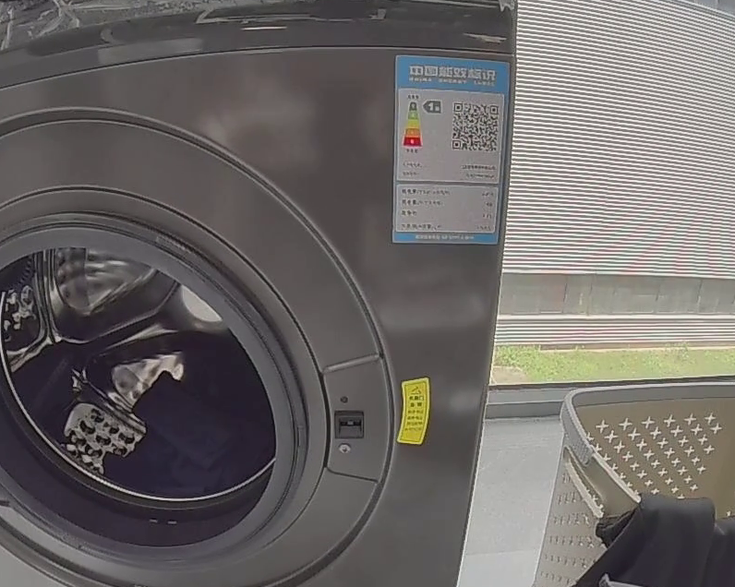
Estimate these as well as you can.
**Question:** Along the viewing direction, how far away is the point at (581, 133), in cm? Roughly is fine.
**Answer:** 105 centimetres

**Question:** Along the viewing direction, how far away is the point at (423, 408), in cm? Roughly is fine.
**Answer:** 33 centimetres

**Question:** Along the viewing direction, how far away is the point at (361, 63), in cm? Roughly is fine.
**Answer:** 26 centimetres

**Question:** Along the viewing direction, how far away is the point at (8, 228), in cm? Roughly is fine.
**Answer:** 29 centimetres

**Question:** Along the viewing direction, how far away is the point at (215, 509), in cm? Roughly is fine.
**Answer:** 43 centimetres

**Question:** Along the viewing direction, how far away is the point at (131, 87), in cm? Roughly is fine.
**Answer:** 26 centimetres

